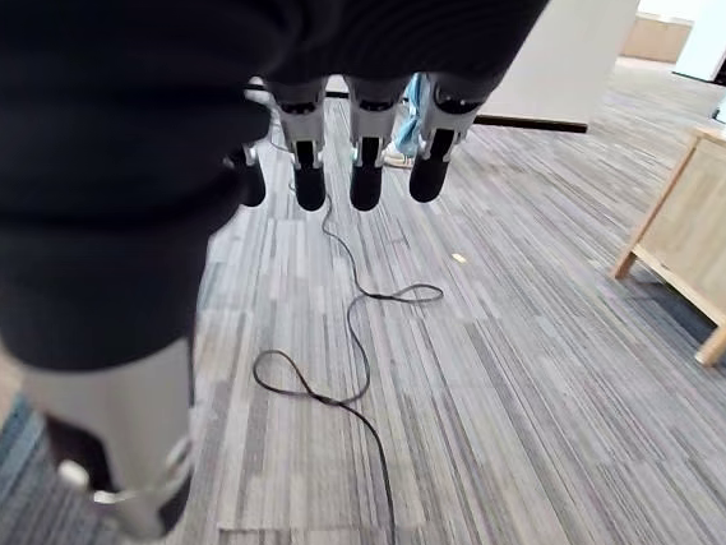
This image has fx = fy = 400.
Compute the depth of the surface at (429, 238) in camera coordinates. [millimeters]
That's 1393 mm.
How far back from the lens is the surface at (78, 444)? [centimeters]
7.8 cm or so.
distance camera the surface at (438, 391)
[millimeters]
Roughly 821 mm.
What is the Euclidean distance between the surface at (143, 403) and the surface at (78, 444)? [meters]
Around 0.015 m, point to point.
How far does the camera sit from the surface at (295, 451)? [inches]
Maybe 27.7 in.
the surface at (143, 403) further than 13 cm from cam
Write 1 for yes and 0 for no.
0
